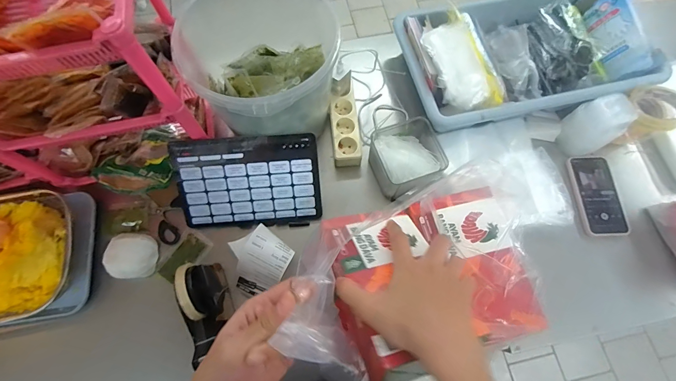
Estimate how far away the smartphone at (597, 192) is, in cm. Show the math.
Opposite edges: (582, 157), (610, 236)
Real span across the line of sight ≈ 16.4 cm
Span in pixels = √((610 - 582)² + (236 - 157)²) = 84 px
Focal length ≈ 330 px
Depth = focal length · real span / span in pixels = 330 · 16.4 / 84 = 64.4 cm
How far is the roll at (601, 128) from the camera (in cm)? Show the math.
Opposite edges: (559, 148), (630, 101)
Real span across the line of sight ≈ 16.7 cm
Span in pixels = √((630 - 559)² + (148 - 101)²) = 85 px
Depth = focal length · real span / span in pixels = 330 · 16.7 / 85 = 64.8 cm
